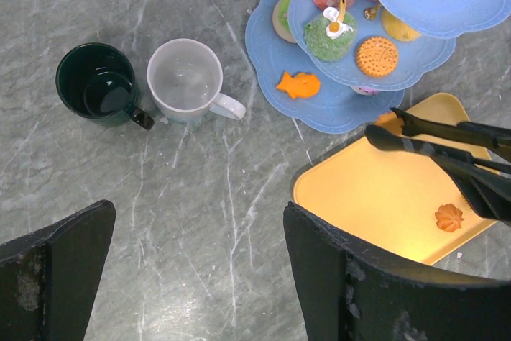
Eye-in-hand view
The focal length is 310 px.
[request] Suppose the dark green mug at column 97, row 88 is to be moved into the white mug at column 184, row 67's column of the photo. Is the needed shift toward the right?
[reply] yes
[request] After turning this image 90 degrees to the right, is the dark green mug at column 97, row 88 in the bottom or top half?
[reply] top
